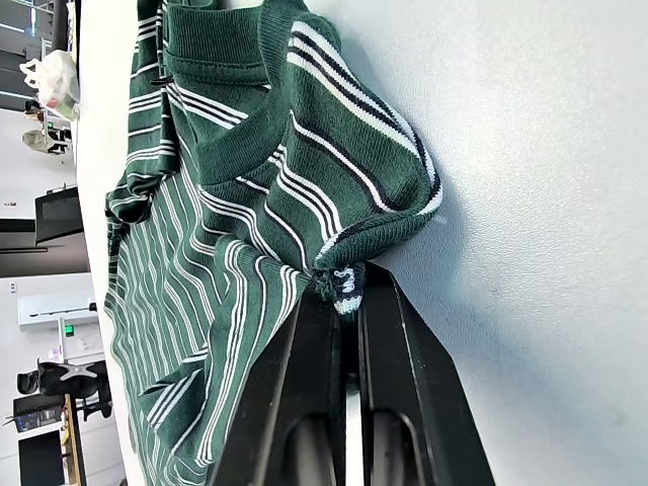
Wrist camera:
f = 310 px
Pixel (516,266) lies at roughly 79mm from the camera.
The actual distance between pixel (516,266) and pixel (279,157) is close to 98mm.
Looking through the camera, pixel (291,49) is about 96mm away.
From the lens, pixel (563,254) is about 72mm away.
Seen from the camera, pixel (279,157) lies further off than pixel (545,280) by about 55mm.
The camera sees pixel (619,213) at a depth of 65mm.
